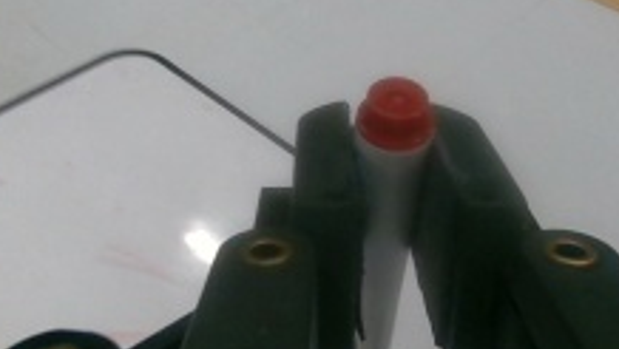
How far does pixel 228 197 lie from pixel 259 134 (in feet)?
0.110

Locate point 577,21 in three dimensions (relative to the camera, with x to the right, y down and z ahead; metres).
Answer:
(0.144, -0.082, 0.322)

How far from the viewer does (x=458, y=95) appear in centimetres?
27.4

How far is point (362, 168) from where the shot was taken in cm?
9.6

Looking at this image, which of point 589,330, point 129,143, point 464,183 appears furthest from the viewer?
point 129,143

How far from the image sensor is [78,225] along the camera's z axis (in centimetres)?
20.9

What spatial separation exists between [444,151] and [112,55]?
21.6cm

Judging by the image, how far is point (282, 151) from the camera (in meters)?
0.238

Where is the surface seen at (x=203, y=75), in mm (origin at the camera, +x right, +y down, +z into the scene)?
(-46, -44, 270)

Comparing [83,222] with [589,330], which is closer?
[589,330]

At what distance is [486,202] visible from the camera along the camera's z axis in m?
0.077

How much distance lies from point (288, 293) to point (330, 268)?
15 millimetres

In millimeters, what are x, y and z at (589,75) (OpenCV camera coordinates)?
(135, -48, 291)

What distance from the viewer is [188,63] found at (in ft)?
0.899

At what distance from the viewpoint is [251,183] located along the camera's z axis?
227mm

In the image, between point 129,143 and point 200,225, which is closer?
point 200,225

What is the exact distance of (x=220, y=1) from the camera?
0.309 m

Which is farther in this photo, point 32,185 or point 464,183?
point 32,185

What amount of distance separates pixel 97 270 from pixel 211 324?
0.482 feet

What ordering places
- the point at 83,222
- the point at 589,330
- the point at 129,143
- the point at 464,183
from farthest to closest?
the point at 129,143, the point at 83,222, the point at 464,183, the point at 589,330

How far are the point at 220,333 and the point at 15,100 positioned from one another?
0.723 ft

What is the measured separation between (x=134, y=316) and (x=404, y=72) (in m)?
0.161

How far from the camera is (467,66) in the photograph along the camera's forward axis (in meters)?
0.288
